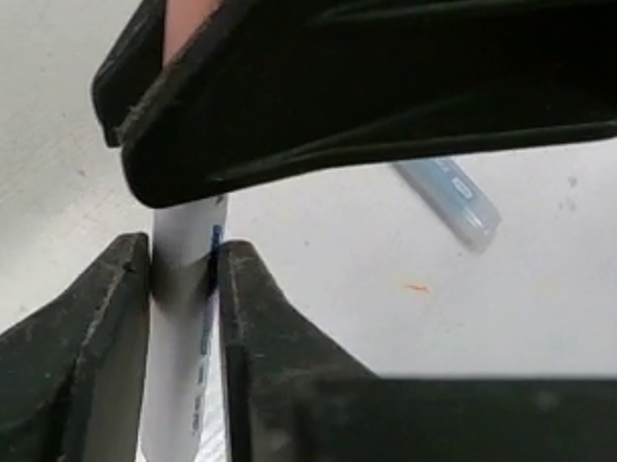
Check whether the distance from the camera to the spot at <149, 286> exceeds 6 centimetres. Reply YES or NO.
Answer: YES
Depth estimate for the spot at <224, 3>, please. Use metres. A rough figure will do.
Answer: Approximately 0.11 metres.
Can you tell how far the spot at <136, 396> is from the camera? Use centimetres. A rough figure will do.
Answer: 14 centimetres, roughly.
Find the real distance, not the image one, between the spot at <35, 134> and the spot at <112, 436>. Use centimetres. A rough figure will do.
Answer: The distance is about 25 centimetres.
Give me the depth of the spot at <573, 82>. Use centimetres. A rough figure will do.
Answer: 13 centimetres.
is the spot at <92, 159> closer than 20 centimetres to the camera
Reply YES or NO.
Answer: NO
